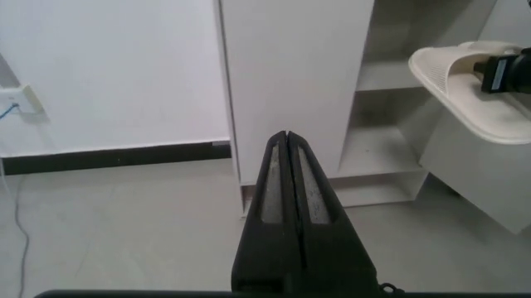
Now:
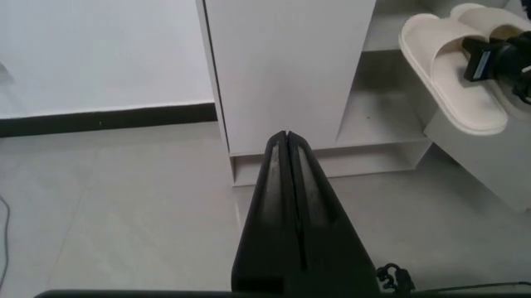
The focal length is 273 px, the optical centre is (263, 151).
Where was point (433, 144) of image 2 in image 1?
[430, 174]
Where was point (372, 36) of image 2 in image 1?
[365, 77]
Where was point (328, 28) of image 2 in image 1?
[325, 71]
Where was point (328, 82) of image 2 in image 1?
[328, 117]
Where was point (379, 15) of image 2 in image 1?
[370, 63]
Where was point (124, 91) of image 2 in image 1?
[143, 130]
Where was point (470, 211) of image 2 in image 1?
[472, 240]
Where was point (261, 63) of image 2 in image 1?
[270, 101]
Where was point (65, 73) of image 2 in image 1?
[94, 114]
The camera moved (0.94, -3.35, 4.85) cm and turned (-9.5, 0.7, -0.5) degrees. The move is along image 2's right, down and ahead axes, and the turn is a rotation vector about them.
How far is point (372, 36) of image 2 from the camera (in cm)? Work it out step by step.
Match in image 1: (365, 77)
Lens distortion: small
With the camera's turn undone = (365, 77) rotated by (9.5, -0.7, 0.5) degrees = (368, 27)
Shift in y = 27 - 36 = -9 px, too small to triangulate
Estimated depth ≈ 48.5 cm
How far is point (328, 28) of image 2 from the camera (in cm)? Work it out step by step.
Match in image 1: (325, 71)
Lens distortion: small
With the camera's turn undone = (325, 71) rotated by (9.5, -0.7, 0.5) degrees = (326, 20)
Shift in y = 20 - 28 = -8 px, too small to triangulate
Estimated depth ≈ 37.9 cm
